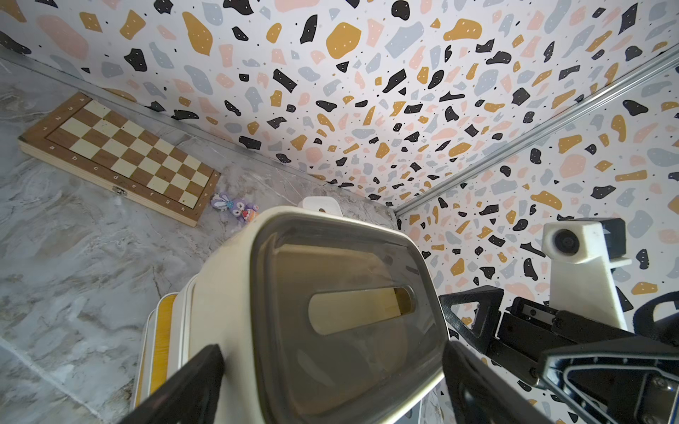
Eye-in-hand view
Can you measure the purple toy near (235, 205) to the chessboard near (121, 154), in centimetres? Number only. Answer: 19.6
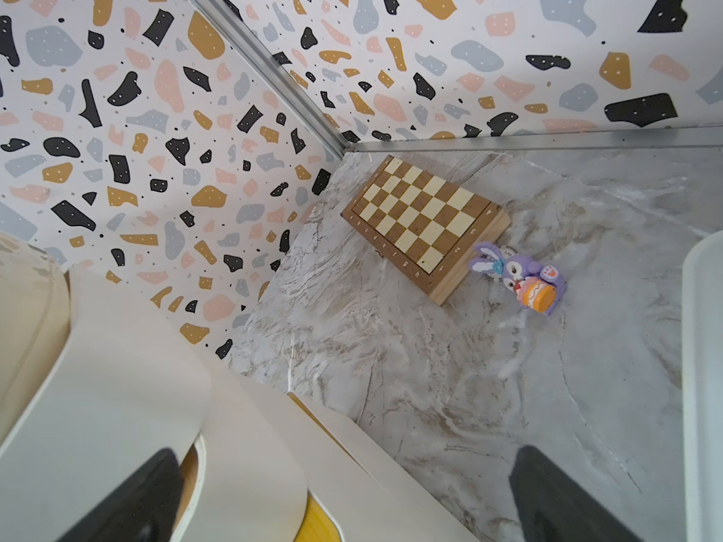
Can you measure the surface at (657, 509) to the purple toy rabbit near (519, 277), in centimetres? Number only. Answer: 17.5
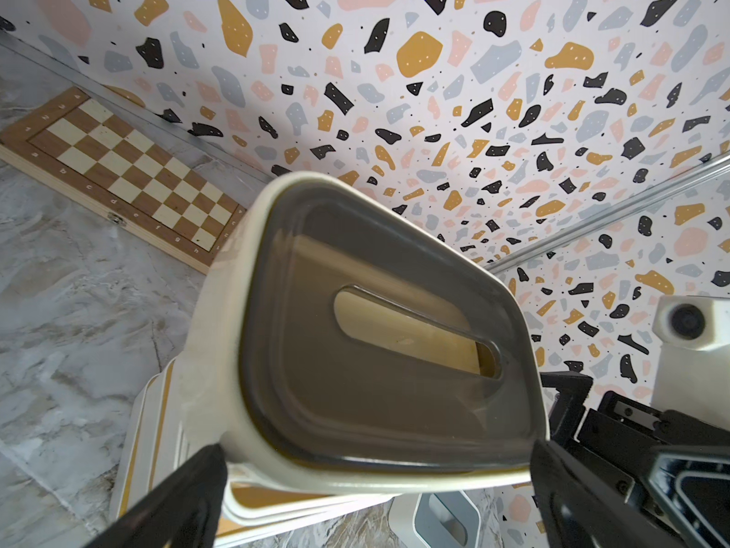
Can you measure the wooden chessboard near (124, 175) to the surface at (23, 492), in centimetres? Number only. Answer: 33.1
